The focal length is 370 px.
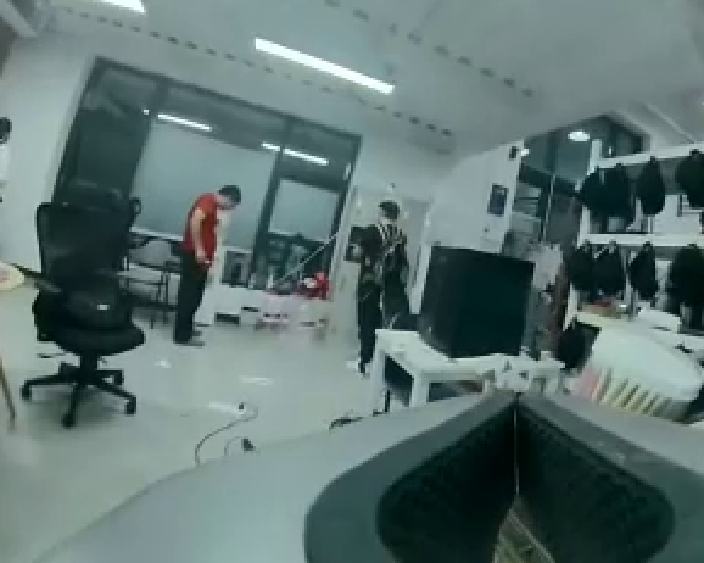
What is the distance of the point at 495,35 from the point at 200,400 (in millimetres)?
3177

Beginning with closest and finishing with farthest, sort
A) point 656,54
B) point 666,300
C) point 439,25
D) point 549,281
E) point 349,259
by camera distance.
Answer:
point 666,300
point 656,54
point 439,25
point 349,259
point 549,281

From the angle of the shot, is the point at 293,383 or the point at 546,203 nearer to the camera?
the point at 293,383

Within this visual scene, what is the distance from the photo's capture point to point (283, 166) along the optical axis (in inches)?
182.61

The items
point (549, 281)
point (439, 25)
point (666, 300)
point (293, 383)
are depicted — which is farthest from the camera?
point (549, 281)

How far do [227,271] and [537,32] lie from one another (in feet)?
13.498

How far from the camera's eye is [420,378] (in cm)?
146.1

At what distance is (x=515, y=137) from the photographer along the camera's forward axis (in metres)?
3.900

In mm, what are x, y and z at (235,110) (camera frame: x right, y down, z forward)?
(-1537, -1992, 4458)

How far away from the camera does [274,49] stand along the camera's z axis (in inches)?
108.22

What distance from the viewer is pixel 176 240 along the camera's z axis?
4440mm

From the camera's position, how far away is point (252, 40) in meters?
3.427

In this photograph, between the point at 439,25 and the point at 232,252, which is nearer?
the point at 439,25

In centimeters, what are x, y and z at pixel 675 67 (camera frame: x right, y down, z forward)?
(210.2, -147.0, 154.8)

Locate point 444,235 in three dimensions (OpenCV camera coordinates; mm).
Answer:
(1222, -617, 4896)

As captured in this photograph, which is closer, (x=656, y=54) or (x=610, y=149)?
(x=656, y=54)

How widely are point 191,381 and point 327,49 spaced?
2977mm

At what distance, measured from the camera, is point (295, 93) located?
14.241 feet

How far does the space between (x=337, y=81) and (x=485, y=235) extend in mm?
2868

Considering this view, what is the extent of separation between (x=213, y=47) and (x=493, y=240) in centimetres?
434.4

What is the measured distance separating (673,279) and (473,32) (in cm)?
223.2

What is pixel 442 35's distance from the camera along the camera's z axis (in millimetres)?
2387

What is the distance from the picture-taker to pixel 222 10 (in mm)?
2978
